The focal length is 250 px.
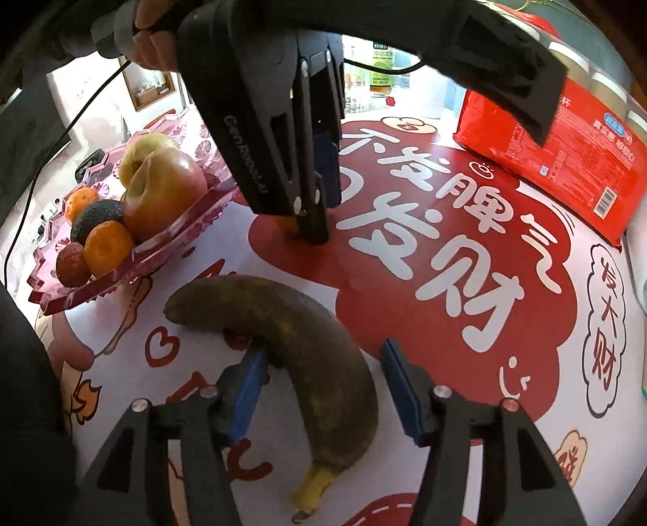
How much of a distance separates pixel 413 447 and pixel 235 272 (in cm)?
15.1

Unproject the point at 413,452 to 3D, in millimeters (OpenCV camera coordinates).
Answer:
(44, 86, 95)

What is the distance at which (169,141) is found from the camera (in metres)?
0.181

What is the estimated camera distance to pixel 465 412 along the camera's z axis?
6.3 cm

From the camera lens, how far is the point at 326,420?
0.290 ft

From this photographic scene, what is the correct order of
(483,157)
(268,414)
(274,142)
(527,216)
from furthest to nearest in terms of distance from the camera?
(483,157) > (527,216) > (268,414) > (274,142)

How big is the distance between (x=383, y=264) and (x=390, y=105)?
342 mm

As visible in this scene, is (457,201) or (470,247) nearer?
(470,247)

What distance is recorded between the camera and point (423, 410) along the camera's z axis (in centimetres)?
7.1

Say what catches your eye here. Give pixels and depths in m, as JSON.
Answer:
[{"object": "pink fruit tray", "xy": [134, 259], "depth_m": 0.079}, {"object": "blackened banana", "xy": [307, 356], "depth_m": 0.100}, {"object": "red-and-white printed tablecloth", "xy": [445, 283], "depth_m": 0.146}]

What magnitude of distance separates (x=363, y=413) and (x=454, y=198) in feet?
0.626

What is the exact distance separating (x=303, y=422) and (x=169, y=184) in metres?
0.151

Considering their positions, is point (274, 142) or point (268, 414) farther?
point (268, 414)

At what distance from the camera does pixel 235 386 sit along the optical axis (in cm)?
8.1

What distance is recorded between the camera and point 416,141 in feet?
0.830

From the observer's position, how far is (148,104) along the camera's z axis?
2.996ft

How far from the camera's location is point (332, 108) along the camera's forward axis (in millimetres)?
118

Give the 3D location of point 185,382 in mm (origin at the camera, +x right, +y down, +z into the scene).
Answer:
(-82, 61, 120)
